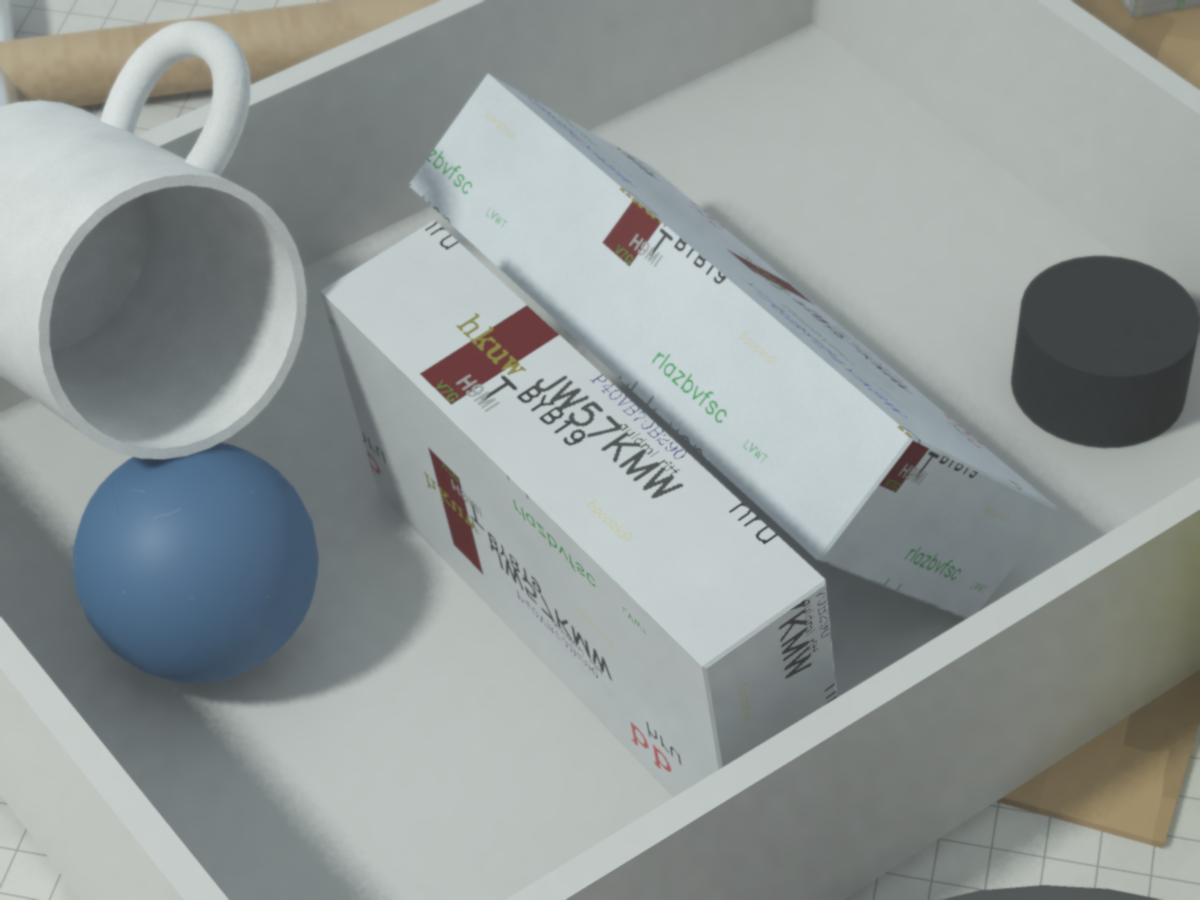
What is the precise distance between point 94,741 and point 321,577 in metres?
0.14

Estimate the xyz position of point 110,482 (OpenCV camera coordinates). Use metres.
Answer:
(-0.132, 0.009, 0.783)

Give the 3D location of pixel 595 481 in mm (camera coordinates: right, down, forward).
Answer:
(-1, 8, 738)

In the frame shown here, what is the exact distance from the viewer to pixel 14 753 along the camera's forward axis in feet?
2.46

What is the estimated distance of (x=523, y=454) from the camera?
2.449 feet

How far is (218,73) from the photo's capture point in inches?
30.52

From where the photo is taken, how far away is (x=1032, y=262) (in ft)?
3.05

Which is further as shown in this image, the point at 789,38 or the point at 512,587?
the point at 789,38

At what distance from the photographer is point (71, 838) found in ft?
2.42

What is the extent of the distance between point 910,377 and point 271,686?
224 millimetres

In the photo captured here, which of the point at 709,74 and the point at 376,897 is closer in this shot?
the point at 376,897

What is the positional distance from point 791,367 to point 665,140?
0.22m

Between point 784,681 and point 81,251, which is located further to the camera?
point 81,251

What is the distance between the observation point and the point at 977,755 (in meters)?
0.76

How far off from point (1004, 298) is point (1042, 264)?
0.83 inches

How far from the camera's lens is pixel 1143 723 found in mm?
801

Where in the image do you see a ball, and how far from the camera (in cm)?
(196, 563), 76.3 cm

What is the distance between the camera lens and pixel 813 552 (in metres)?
0.75
